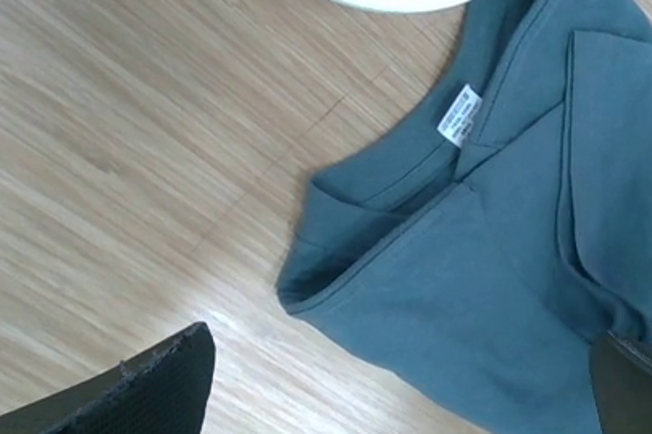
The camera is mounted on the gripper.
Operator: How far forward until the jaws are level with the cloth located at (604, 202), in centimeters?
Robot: about 16.4 cm
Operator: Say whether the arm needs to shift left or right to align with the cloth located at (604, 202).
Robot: right
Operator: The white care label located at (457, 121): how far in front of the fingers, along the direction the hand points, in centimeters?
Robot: about 17.0 cm
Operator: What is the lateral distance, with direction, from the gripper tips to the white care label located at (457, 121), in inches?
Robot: right 0.9 in
